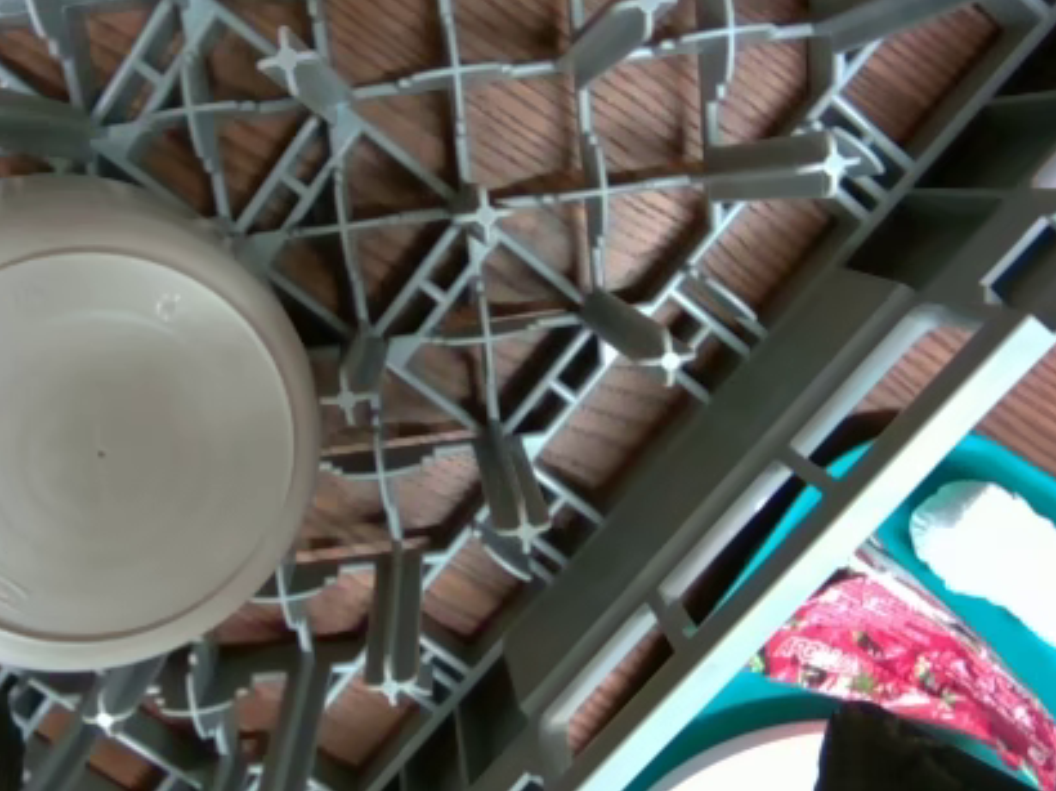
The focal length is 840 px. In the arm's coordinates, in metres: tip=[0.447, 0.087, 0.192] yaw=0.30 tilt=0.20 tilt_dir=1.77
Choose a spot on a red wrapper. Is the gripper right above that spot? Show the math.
Red wrapper: at (874, 645)
Going straight down, the gripper lands at: (409, 396)
Error right in the picture ≈ 0.165 m
Error up in the picture ≈ -0.088 m
Picture right, in the arm's axes = (cos(yaw), sin(yaw)) = (cos(0.30), sin(0.30)) = (0.955, 0.296)
Picture up, in the arm's axes = (-sin(yaw), cos(yaw)) = (-0.296, 0.955)
Move = error right · picture right + error up · picture up = 0.165 · (0.955, 0.296) + (-0.088) · (-0.296, 0.955) = (0.184, -0.035) m
New position = tip + move = (0.447, 0.087) + (0.184, -0.035) = (0.631, 0.052) m
Distance to move = √(0.184² + (-0.035)²) = 0.187 m
Lined up (within 0.02 m)? 0.187 ≥ 0.02, so no
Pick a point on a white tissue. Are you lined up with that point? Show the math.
White tissue: at (995, 550)
Going straight down, the gripper lands at: (409, 396)
Error right in the picture ≈ 0.190 m
Error up in the picture ≈ -0.045 m
Picture right, in the arm's axes = (cos(yaw), sin(yaw)) = (cos(0.30), sin(0.30)) = (0.955, 0.296)
Picture up, in the arm's axes = (-sin(yaw), cos(yaw)) = (-0.296, 0.955)
Move = error right · picture right + error up · picture up = 0.190 · (0.955, 0.296) + (-0.045) · (-0.296, 0.955) = (0.195, 0.013) m
New position = tip + move = (0.447, 0.087) + (0.195, 0.013) = (0.642, 0.100) m
Distance to move = √(0.195² + 0.013²) = 0.195 m
Lined up (within 0.02 m)? 0.195 ≥ 0.02, so no
